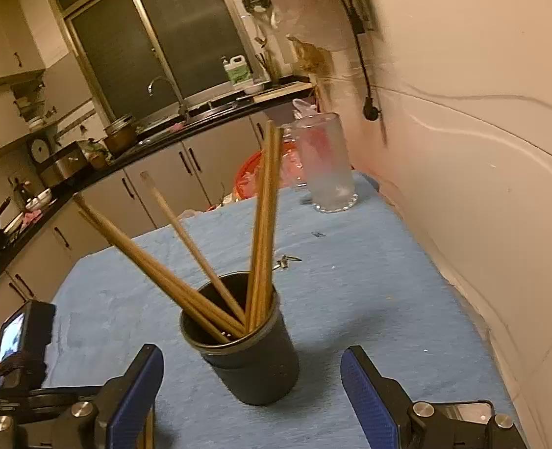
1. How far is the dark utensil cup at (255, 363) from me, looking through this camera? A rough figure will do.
20 centimetres
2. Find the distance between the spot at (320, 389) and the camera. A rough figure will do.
24 centimetres
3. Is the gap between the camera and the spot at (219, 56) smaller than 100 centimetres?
no
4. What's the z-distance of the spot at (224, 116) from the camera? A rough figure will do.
140 centimetres
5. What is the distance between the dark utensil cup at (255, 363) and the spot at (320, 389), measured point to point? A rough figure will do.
8 centimetres
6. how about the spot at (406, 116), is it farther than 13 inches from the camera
yes
